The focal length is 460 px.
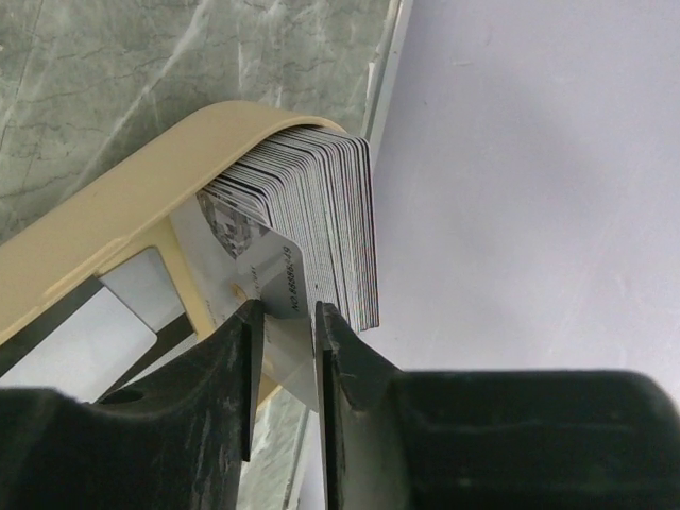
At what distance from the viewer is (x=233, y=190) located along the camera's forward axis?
123mm

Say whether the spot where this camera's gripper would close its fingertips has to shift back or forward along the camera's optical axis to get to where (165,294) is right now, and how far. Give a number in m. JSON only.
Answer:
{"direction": "forward", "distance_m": 0.026}

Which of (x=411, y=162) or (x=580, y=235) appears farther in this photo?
(x=411, y=162)

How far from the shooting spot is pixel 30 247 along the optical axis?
0.12 metres

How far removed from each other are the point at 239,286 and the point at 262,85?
8.1cm

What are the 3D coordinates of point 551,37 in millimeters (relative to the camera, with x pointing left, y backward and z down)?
(-101, -226, -104)

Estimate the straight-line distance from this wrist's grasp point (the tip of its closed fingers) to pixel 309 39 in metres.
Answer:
0.11

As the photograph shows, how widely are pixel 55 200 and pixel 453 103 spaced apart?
0.21 meters

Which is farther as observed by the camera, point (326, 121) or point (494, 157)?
point (494, 157)

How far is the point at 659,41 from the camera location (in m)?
0.20

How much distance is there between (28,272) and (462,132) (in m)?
0.22

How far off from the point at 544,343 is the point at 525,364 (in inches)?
0.69

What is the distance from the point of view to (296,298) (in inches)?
5.28

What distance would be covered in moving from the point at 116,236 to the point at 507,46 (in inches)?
8.48

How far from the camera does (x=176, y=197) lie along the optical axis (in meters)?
0.12

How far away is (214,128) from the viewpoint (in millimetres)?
136

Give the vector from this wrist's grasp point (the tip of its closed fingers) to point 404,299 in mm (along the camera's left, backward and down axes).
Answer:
(-58, -156, 11)

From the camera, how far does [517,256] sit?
0.834 ft

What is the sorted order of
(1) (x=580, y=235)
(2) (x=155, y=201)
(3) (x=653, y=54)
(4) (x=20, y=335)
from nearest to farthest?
(2) (x=155, y=201)
(4) (x=20, y=335)
(3) (x=653, y=54)
(1) (x=580, y=235)

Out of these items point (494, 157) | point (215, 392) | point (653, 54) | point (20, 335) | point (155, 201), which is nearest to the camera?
point (215, 392)

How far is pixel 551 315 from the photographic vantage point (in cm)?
24.8

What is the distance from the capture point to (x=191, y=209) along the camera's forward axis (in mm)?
140

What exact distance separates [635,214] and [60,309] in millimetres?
240

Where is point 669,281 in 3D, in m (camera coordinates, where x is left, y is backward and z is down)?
(-0.145, -0.213, 0.011)

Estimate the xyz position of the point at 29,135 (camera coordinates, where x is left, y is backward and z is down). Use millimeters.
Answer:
(87, -122, -34)

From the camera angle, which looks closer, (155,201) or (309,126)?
(155,201)

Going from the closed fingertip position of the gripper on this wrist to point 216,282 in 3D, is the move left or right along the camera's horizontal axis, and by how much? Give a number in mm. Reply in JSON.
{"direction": "left", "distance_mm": 26}
